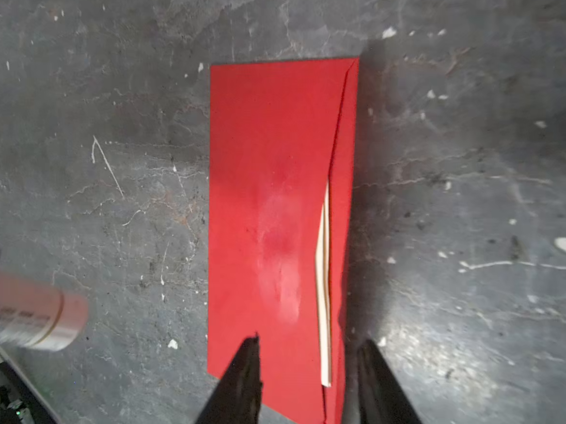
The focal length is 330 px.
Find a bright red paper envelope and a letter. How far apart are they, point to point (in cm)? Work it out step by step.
Bright red paper envelope: at (270, 158), depth ≈ 21.2 cm
Letter: at (323, 279), depth ≈ 19.8 cm
Offset in the image plane ≈ 7.7 cm
Depth offset = 21.2 − 19.8 = 1.4 cm
Total distance = √(offset in the image plane² + depth offset²) = √(7.7² + 1.4²) = 7.8 cm
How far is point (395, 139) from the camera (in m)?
0.172
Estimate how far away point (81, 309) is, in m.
0.166
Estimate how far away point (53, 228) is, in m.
0.370
